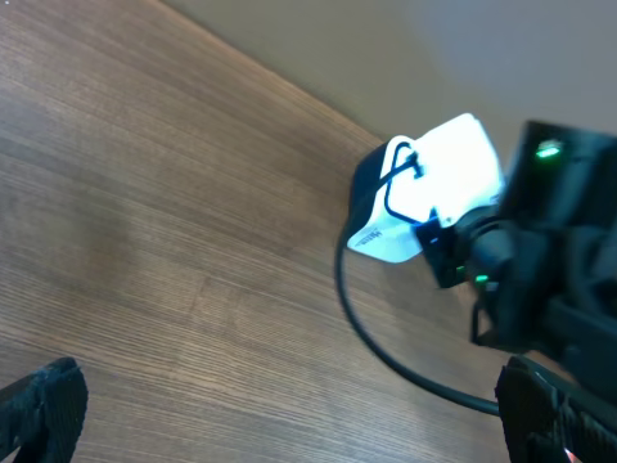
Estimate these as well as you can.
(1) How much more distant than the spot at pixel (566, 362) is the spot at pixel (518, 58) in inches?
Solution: 9.8
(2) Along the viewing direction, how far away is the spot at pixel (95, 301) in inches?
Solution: 12.8
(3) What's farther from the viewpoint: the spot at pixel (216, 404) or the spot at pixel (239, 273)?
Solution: spot at pixel (239, 273)
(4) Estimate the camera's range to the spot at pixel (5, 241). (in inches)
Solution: 12.1
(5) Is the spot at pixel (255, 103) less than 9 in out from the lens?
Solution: No
